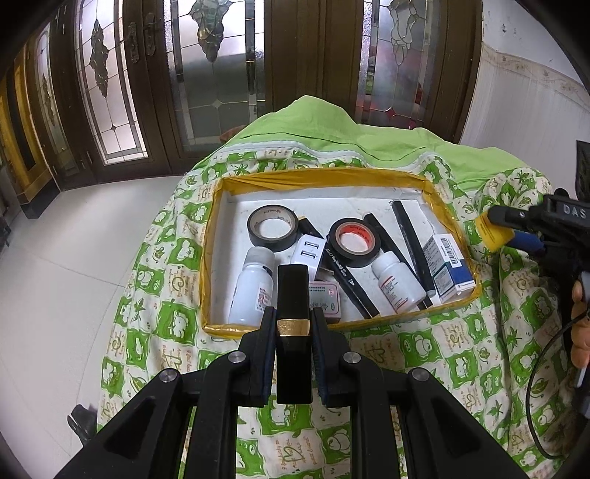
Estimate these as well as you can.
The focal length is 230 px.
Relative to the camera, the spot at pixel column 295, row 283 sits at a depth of 5 inches.
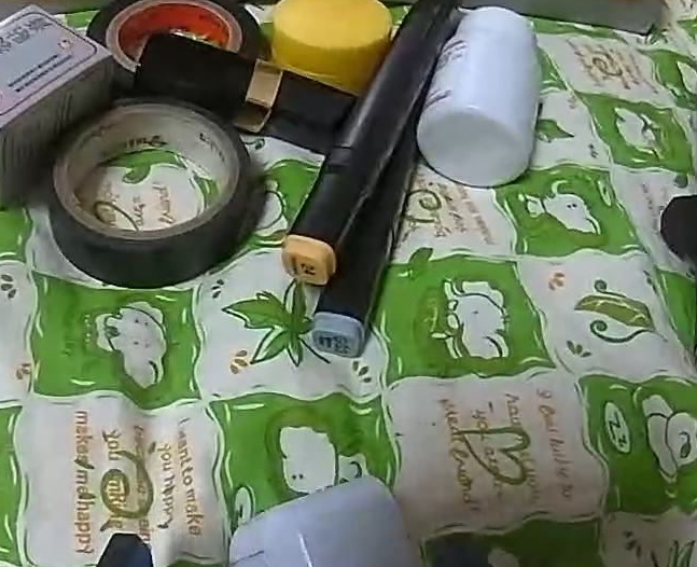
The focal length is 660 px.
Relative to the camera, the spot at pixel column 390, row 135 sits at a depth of 7 inches.
